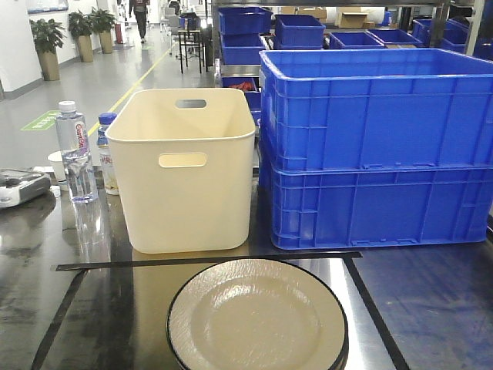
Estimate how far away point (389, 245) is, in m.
0.729
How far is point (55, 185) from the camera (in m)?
0.952
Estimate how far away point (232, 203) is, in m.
0.669
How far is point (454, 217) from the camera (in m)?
0.718
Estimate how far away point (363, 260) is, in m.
0.706
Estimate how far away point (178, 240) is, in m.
0.689
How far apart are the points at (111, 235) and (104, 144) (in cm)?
22.8
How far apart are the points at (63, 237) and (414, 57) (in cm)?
87.7
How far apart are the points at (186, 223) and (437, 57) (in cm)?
67.9
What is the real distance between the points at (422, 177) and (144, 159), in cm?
48.6
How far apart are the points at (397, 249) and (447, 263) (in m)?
0.087
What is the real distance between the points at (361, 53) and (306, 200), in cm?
42.2
